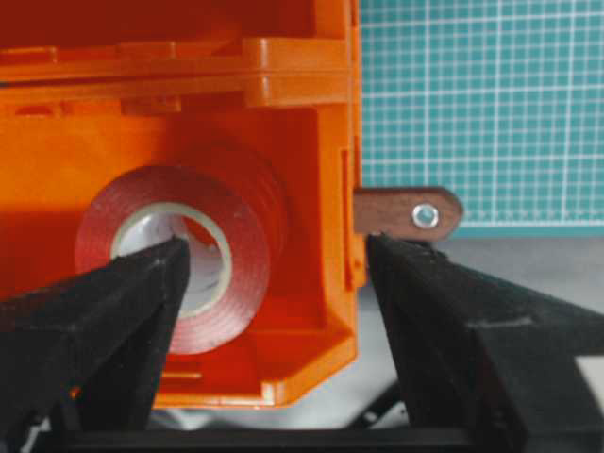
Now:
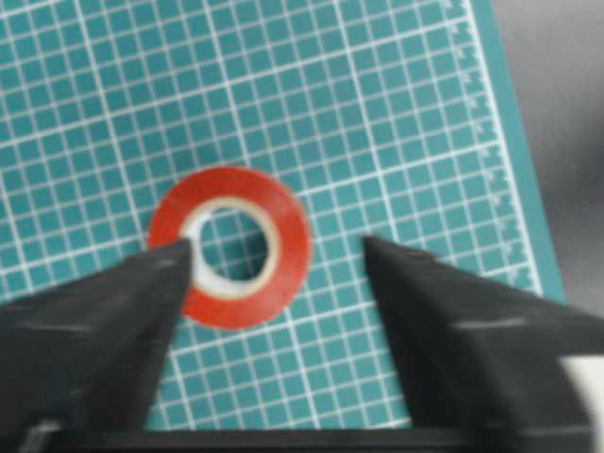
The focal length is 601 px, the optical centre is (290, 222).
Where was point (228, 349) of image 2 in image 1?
[546, 21]
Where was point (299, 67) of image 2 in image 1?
out of view
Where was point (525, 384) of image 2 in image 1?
on the gripper
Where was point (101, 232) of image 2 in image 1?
out of view
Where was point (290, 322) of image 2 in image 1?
[587, 12]
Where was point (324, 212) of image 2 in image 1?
out of view
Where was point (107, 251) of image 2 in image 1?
out of view
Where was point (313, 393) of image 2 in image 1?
[587, 57]
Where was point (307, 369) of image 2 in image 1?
[588, 43]
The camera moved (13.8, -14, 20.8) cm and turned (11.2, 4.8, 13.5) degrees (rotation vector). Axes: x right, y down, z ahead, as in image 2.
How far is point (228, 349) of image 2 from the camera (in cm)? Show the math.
In image 1: (546, 21)
Lens distortion: small
Without the rotation = (546, 21) rotated by (-11.2, -4.8, -13.5) degrees = (441, 104)
Shift in y = 104 - 349 = -245 px
Pixels from centre = 104 - 222 = -118 px
Depth = (focal length · move down - pixels from centre · move ahead) / shift = (601 · (-14) - (-118) · 20.8) / (-245) = (-8414 - (-2454.4)) / (-245) = -5959.6 / (-245) = 24.3 cm
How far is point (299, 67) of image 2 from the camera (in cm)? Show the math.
In image 1: out of view, so can't triangulate
Depth ≈ 23.5 cm
